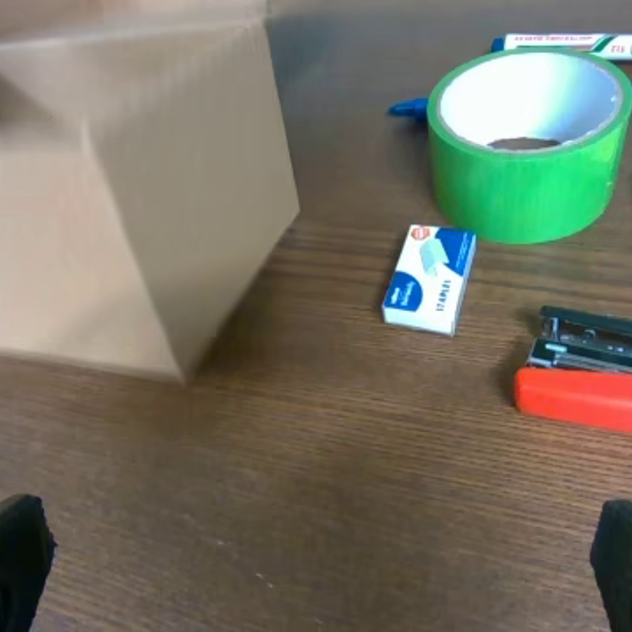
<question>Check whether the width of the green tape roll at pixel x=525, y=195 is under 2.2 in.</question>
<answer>No.</answer>
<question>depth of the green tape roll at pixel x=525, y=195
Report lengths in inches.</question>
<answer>Relative to the camera, the green tape roll at pixel x=525, y=195 sits at a depth of 9.9 in.</answer>
